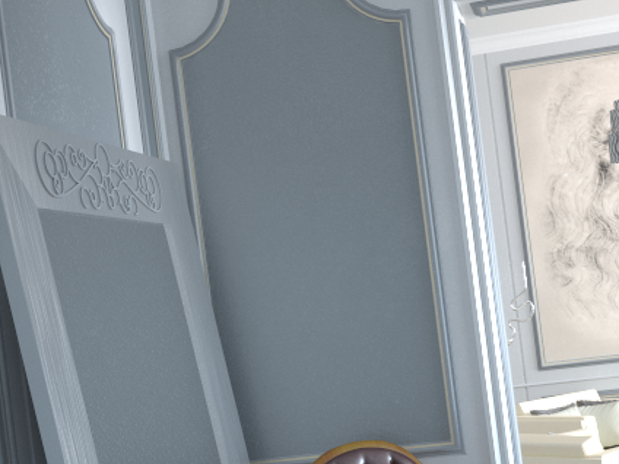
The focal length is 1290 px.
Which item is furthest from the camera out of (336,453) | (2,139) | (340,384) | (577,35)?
(577,35)

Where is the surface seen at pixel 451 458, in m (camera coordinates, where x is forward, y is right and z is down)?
(4.15, 0.46, 0.73)

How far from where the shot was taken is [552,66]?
773 cm

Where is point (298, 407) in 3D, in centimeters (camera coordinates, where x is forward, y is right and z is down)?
(427, -4, 58)

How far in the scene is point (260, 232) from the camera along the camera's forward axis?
4.31m

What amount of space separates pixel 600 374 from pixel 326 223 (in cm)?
383

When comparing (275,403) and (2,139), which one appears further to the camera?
(275,403)

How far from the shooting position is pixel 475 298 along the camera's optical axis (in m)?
4.14

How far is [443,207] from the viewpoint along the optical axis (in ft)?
13.7

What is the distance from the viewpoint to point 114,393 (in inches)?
129

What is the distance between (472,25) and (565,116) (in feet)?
2.73

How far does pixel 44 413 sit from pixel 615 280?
17.5ft

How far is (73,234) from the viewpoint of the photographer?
10.8 feet

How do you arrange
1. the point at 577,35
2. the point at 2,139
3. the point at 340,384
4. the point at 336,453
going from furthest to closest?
the point at 577,35
the point at 340,384
the point at 336,453
the point at 2,139

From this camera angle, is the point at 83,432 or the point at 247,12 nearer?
the point at 83,432

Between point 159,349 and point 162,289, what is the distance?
0.76 ft

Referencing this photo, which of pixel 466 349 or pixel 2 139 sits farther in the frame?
pixel 466 349

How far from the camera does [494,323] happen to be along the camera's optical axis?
4154 millimetres

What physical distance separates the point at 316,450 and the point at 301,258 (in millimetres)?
635

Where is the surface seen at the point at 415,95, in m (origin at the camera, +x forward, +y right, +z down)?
(4.21, 0.34, -0.44)

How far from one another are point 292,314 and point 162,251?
0.55m

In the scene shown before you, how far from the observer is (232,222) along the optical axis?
14.2 ft

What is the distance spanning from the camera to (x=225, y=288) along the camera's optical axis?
4.33 meters
